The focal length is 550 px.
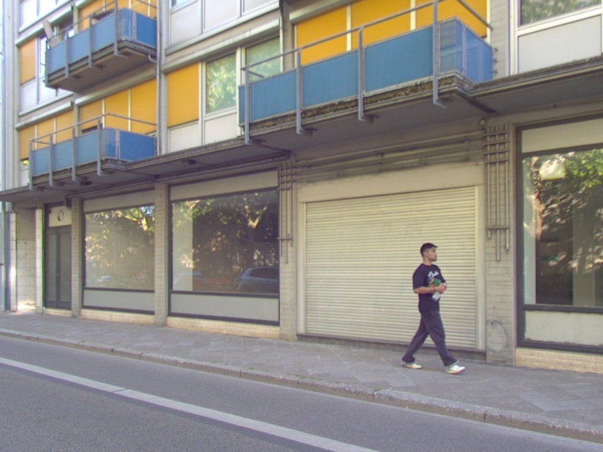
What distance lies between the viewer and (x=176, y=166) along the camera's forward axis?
38.8ft

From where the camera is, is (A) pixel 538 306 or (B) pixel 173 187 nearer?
(A) pixel 538 306

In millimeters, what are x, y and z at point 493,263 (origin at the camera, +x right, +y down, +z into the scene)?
(2778, 542, 8132)

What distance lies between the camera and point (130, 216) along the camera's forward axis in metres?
16.0

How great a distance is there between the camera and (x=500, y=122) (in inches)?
322

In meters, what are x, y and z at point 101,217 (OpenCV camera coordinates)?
(-5.93, -0.24, 15.99)

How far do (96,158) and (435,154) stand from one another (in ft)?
25.0

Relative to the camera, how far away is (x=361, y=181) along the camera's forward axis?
969 cm

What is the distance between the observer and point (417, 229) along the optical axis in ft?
29.5

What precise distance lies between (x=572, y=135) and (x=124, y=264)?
1284 cm

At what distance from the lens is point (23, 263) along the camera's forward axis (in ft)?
59.1

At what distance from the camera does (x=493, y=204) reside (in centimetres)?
816

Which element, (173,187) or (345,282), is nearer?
(345,282)

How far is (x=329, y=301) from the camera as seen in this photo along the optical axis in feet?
32.8

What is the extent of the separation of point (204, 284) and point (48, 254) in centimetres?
519

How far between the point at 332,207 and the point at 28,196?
1069 cm

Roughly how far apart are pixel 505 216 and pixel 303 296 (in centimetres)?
393

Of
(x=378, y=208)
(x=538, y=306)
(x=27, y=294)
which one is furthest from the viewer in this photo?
(x=27, y=294)

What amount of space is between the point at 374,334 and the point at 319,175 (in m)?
2.96

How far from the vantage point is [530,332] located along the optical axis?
25.7 ft

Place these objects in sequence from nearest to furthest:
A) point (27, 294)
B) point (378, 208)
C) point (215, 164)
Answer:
point (378, 208) < point (215, 164) < point (27, 294)

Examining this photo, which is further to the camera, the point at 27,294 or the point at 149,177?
the point at 27,294

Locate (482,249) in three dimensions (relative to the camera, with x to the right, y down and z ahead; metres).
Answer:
(2.67, 0.35, 8.32)
